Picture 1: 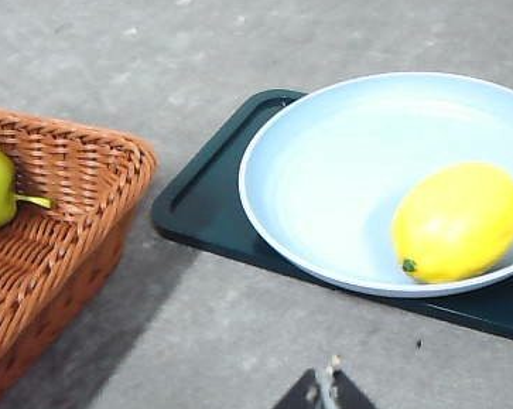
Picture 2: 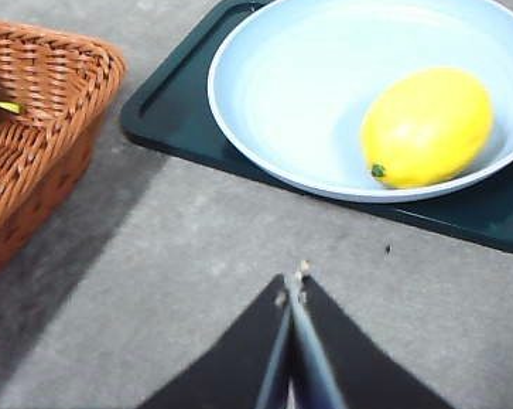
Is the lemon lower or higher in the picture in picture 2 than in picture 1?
higher
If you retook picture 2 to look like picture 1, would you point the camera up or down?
up
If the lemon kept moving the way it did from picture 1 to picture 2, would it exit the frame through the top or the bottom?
the top
